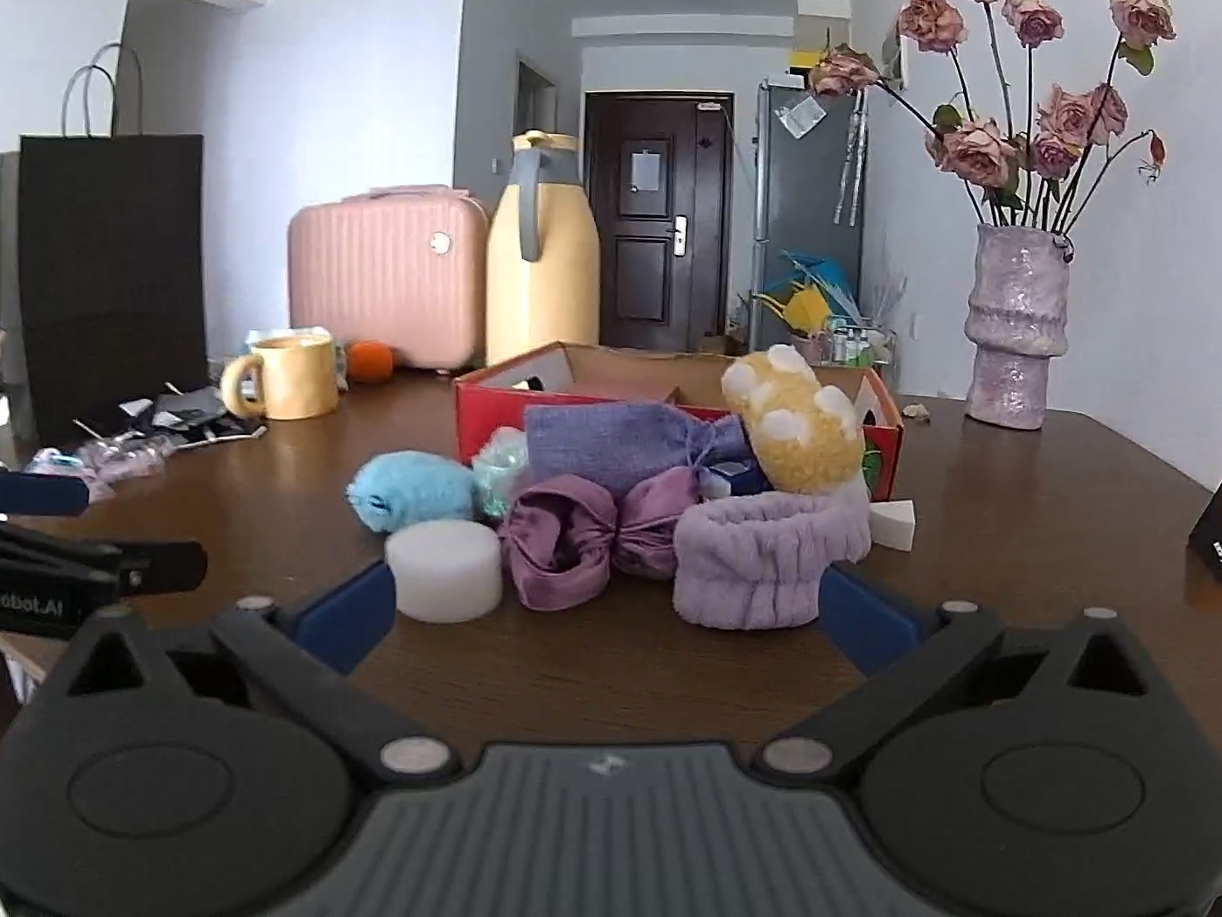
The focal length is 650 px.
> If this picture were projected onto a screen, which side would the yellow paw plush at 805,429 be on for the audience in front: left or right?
right
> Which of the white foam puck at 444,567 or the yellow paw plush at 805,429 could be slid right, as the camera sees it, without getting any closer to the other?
the yellow paw plush
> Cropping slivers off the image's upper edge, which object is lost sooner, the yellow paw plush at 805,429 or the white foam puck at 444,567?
the yellow paw plush
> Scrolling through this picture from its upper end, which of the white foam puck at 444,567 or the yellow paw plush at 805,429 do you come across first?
the yellow paw plush
